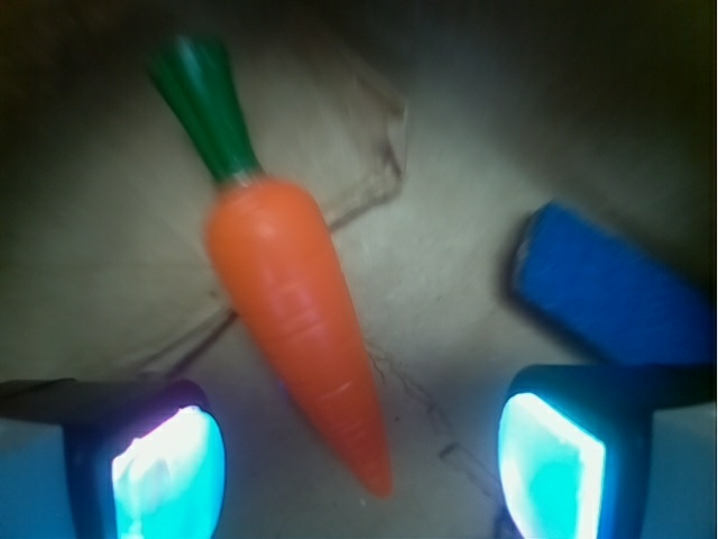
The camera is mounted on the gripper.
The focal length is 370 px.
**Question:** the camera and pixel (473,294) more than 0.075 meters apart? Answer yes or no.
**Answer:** yes

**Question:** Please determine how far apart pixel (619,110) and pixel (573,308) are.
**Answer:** 0.053 meters

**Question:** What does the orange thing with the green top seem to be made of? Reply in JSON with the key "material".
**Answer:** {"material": "plastic"}

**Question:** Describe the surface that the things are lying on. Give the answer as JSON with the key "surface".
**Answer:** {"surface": "a dimly lit, pale beige-grey surface with dark crack-like or crease-like lines"}

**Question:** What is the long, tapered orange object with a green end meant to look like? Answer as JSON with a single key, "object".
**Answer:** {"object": "carrot"}

